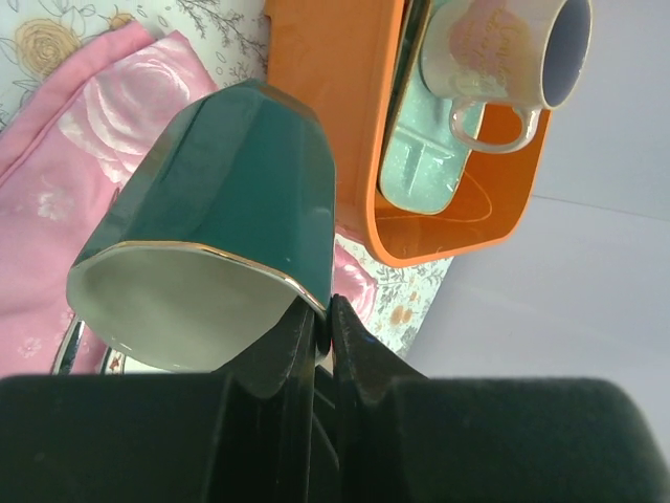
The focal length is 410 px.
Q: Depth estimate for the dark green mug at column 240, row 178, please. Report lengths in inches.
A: 5.6 in.
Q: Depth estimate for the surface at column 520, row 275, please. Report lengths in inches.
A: 32.1 in.
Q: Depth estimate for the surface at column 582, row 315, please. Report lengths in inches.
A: 28.8 in.
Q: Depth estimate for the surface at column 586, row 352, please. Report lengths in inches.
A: 27.7 in.
